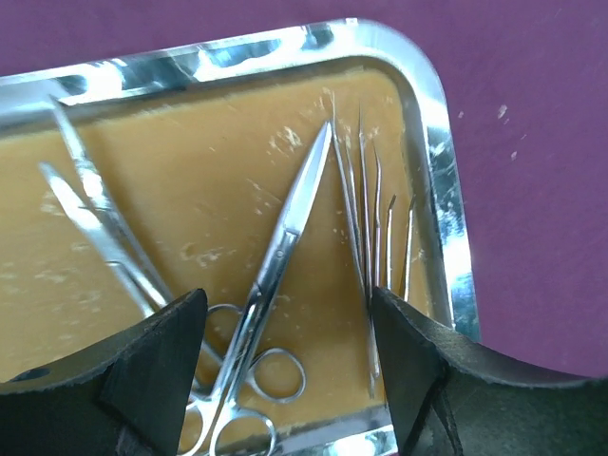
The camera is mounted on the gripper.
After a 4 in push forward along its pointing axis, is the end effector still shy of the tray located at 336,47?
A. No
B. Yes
A. No
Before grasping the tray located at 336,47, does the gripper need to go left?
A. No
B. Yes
A. No
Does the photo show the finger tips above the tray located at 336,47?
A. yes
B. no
B. no
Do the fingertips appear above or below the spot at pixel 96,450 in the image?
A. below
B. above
B. above
